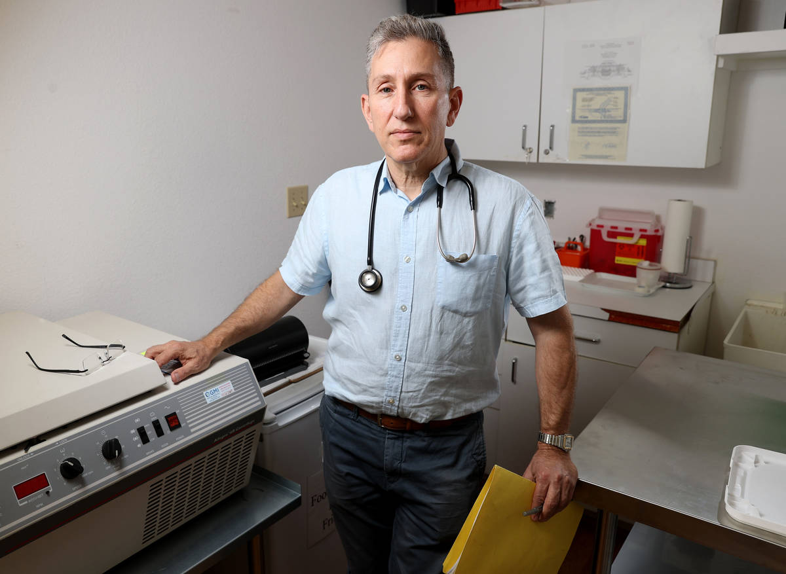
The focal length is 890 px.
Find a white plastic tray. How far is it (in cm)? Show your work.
Position in the image: (616, 284)
Opposite edges: (578, 279), (657, 290)
Size in pixels = √((657 − 578)² + (290 − 279)²) = 80 px
Physical size ≈ 25.5 cm
Depth = focal length × physical size / size in pixels = 890 × 25.5 / 80 = 283.7 cm
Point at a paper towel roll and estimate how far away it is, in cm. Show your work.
Position in the image: (676, 235)
Opposite edges: (671, 272), (680, 199)
Size in pixels = √((680 − 671)² + (272 − 199)²) = 74 px
Physical size ≈ 23.3 cm
Depth = focal length × physical size / size in pixels = 890 × 23.3 / 74 = 280.2 cm
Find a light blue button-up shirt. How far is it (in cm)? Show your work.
Position in the image: (419, 287)
Opposite edges: (325, 368), (532, 196)
Size in pixels = √((532 − 325)² + (368 − 196)²) = 269 px
Physical size ≈ 52.4 cm
Depth = focal length × physical size / size in pixels = 890 × 52.4 / 269 = 173.4 cm
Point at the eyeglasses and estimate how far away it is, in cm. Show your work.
Position in the image: (90, 358)
Opposite edges: (35, 368), (125, 349)
Size in pixels = √((125 − 35)² + (368 − 349)²) = 92 px
Physical size ≈ 16.6 cm
Depth = focal length × physical size / size in pixels = 890 × 16.6 / 92 = 160.6 cm
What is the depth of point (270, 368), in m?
2.244
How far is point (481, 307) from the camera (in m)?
1.709
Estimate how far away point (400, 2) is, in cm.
303.8
